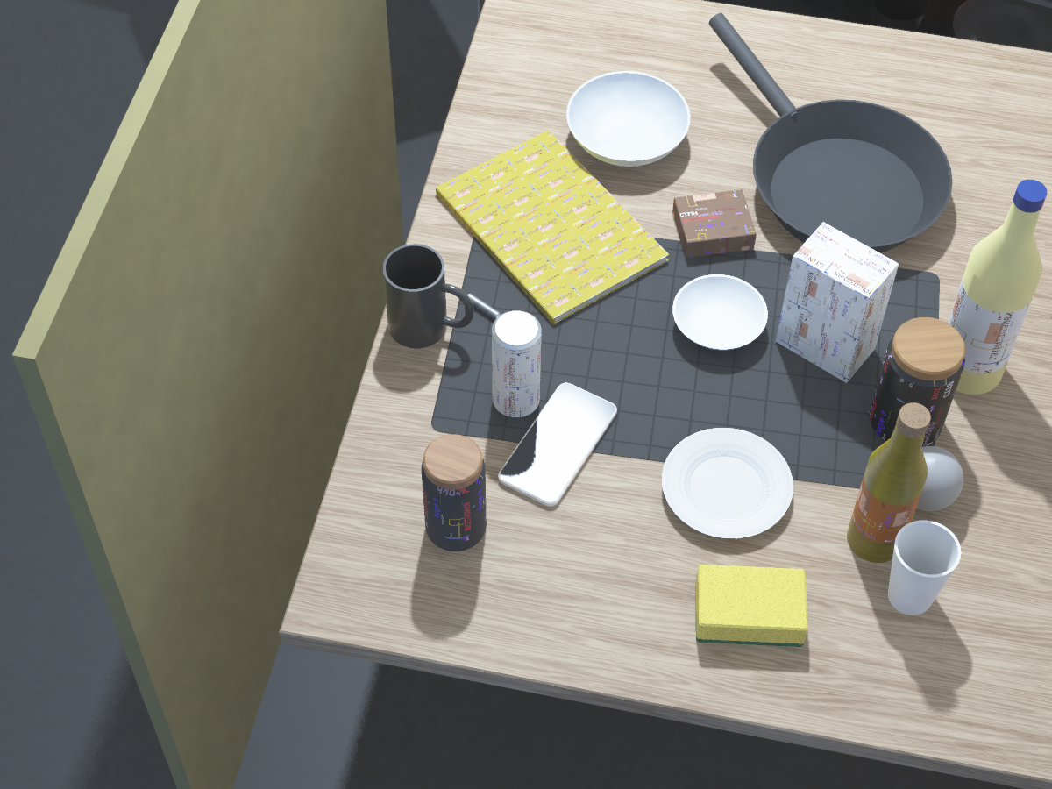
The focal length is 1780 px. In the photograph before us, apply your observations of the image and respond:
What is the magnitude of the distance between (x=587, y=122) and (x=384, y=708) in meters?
0.875

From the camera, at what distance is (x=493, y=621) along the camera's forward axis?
6.056 ft

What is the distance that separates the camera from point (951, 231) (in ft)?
7.076

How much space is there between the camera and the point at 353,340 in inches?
106.56

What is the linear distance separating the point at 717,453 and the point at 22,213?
156.4cm

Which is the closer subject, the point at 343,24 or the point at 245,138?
the point at 245,138

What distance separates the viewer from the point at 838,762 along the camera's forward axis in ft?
8.111

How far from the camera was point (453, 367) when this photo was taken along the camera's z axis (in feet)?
6.667

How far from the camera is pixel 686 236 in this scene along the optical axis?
211.0cm

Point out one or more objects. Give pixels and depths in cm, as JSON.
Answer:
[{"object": "jar", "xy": [454, 493], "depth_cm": 179.6}, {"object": "phone", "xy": [557, 444], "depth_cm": 196.2}]

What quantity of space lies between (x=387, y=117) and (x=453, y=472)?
1020 mm

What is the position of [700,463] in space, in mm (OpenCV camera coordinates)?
(191, 75, 1954)

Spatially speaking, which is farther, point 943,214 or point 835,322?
point 943,214

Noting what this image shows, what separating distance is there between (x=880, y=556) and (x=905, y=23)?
124.9 cm

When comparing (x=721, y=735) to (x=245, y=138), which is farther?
(x=721, y=735)

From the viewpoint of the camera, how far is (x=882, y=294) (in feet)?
6.362

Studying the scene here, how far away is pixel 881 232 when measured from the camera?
2.150 metres

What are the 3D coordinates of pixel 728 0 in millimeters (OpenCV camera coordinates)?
(342, -664, 3008)
